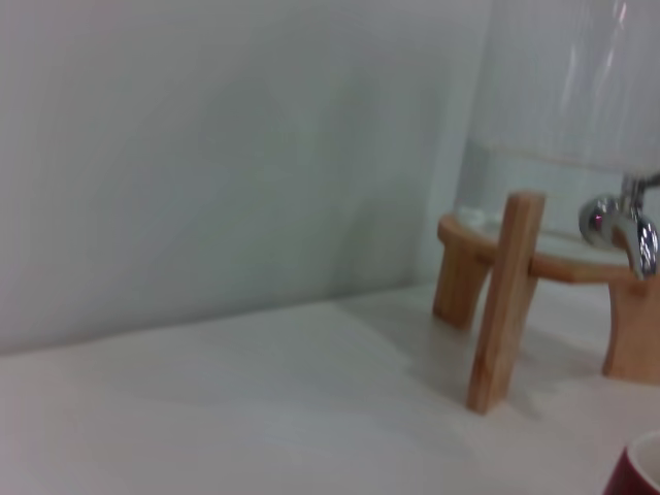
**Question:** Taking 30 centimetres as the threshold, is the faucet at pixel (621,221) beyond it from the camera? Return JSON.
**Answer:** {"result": true}

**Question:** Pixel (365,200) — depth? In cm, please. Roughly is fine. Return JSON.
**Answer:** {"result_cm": 55}

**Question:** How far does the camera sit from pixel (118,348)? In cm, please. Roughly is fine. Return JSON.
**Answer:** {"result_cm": 42}

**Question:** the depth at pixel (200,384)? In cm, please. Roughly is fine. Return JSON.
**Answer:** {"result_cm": 39}

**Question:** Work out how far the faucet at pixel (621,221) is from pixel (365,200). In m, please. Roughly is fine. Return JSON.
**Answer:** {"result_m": 0.23}

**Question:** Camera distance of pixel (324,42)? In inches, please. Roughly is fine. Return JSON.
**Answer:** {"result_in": 19}

